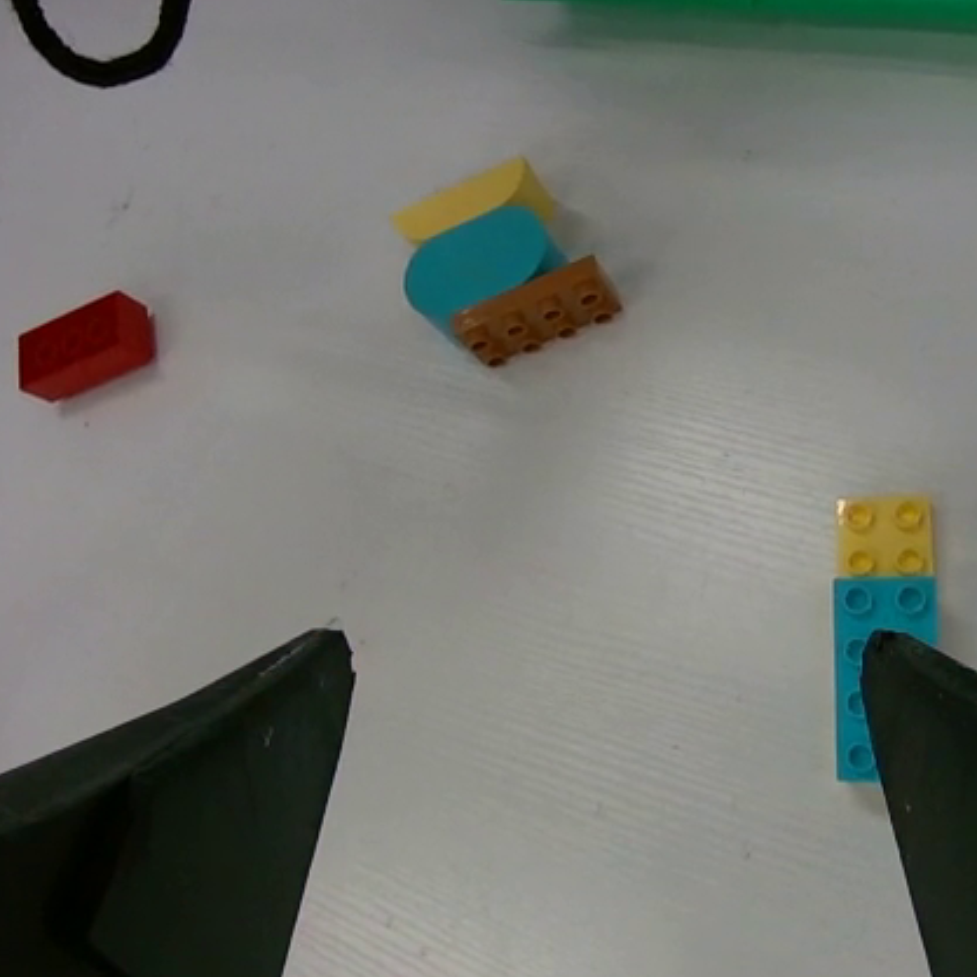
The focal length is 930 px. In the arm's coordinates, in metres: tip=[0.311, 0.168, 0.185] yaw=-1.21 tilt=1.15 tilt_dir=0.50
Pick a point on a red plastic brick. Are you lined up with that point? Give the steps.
Red plastic brick: at (97, 343)
Spot straight below the gripper: (771, 718)
Offset right in the image ≈ -0.305 m
Offset up in the image ≈ 0.180 m
Image right, in the arm's axes = (cos(yaw), sin(yaw)) = (cos(-1.21), sin(-1.21)) = (0.353, -0.936)
Image up, in the arm's axes = (-sin(yaw), cos(yaw)) = (0.936, 0.353)
Move = offset right * image right + offset up * image up = -0.305 * (0.353, -0.936) + 0.180 * (0.936, 0.353) = (0.061, 0.349) m
Target = tip + move = (0.311, 0.168) + (0.061, 0.349) = (0.372, 0.517) m
Length of the move = sqrt(0.061^2 + 0.349^2) = 0.354 m
Lined up (within 0.02 m)? 0.354 >= 0.02, so no
